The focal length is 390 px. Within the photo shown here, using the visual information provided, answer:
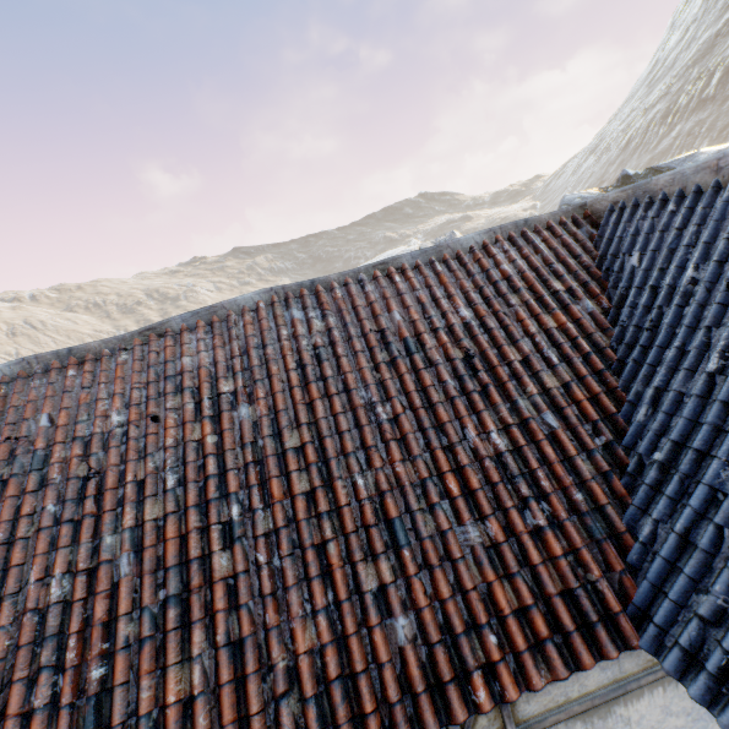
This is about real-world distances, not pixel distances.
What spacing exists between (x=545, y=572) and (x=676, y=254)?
10.4 ft

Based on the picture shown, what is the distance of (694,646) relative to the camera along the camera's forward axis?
7.91 feet

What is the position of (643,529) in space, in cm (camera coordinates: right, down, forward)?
(213, 125, 295)

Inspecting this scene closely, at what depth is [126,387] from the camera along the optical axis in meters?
4.42

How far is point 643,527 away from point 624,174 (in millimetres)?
20923

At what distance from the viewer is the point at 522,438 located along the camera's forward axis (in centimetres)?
358

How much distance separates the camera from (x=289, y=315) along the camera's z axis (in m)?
4.69

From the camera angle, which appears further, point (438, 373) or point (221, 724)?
point (438, 373)

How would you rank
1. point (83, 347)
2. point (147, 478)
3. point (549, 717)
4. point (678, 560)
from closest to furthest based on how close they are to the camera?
point (678, 560) → point (549, 717) → point (147, 478) → point (83, 347)

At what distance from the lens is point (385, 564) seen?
3118 mm

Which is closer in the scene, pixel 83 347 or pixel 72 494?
pixel 72 494

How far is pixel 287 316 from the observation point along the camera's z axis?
4705 millimetres

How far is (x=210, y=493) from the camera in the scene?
3589 millimetres

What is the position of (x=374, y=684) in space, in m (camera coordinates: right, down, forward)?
(0.07, 2.22, 2.77)

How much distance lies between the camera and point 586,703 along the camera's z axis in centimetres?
291

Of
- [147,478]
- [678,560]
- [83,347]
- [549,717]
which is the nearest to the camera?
[678,560]

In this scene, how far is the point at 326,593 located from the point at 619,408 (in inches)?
122

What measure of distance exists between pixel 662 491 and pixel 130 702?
4203 mm

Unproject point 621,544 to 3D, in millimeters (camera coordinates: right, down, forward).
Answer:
(2018, 1406, 3042)

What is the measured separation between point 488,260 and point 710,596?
3787mm

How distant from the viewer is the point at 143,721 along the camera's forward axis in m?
2.77

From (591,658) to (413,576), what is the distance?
4.21ft

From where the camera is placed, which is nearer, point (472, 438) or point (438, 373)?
point (472, 438)
